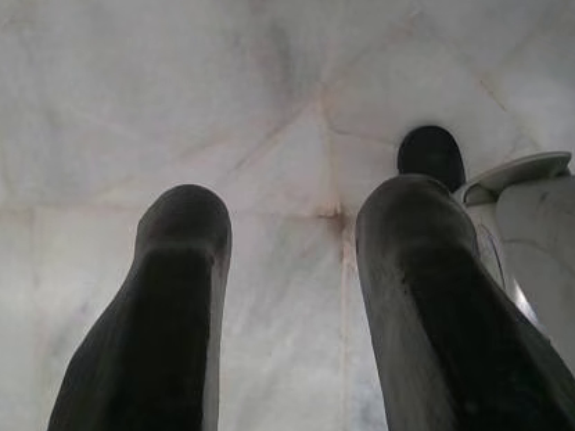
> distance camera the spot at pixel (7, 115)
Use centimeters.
Estimated at 61.3 centimeters.
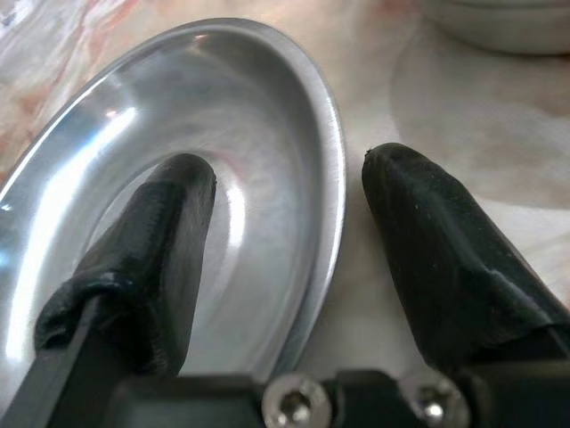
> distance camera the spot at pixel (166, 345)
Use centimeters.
Estimated at 6.2 centimeters.
